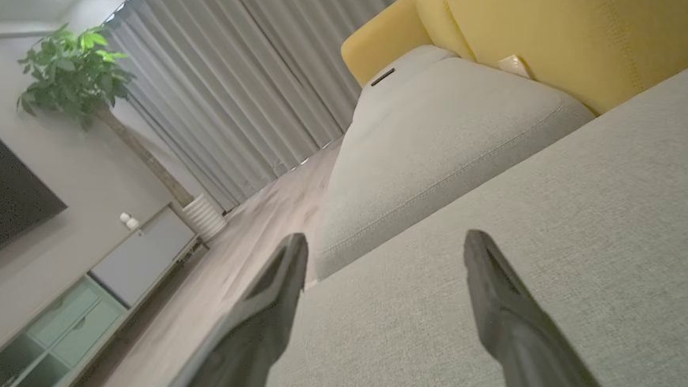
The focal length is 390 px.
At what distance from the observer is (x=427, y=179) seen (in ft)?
2.14

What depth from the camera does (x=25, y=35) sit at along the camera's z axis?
3394 mm

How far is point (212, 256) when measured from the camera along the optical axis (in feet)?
9.76

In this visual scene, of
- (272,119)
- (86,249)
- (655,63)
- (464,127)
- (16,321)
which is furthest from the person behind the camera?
(272,119)

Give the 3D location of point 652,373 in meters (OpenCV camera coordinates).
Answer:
(0.149, 0.087, 0.168)

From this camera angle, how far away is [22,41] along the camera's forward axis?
3351mm

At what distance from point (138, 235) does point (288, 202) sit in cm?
102.8

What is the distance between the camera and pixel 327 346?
35.3 cm

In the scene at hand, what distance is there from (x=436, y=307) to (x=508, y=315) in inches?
9.28

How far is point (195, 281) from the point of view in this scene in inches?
105.73

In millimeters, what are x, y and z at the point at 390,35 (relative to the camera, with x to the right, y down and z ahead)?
(325, -1101, 2747)

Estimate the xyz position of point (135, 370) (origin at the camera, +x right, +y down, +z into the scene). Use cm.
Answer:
(-102.5, 87.8, 195.0)

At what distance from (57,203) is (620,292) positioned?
3.27 m

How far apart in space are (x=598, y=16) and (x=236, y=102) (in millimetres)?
3800

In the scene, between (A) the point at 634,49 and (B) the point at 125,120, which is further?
(B) the point at 125,120

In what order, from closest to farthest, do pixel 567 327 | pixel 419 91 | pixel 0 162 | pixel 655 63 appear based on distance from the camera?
pixel 567 327, pixel 655 63, pixel 419 91, pixel 0 162

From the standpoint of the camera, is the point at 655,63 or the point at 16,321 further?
the point at 16,321

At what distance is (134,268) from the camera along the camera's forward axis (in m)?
2.58

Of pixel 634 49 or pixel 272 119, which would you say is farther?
pixel 272 119

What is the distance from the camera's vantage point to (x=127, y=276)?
2.51 meters

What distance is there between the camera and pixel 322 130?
3988mm

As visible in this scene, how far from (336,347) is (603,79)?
1.764 ft

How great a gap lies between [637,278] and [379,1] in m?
3.75
